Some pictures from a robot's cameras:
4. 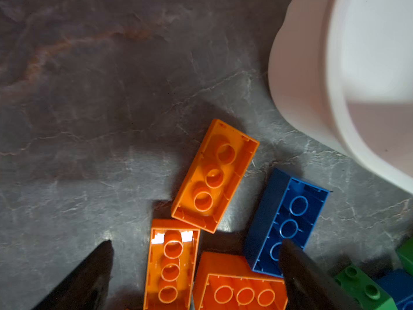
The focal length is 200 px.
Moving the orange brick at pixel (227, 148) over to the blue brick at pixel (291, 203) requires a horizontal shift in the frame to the right.
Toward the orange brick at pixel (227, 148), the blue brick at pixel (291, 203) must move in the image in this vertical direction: up.
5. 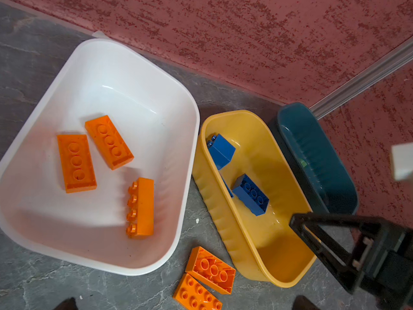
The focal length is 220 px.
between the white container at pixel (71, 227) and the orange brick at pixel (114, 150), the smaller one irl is the orange brick.
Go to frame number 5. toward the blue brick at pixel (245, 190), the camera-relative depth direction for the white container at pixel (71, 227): farther
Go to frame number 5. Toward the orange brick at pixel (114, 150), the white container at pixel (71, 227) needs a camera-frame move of 32 mm to the right, 84 mm up and 43 mm forward.
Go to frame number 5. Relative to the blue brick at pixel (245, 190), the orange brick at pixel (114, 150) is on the left in the image.
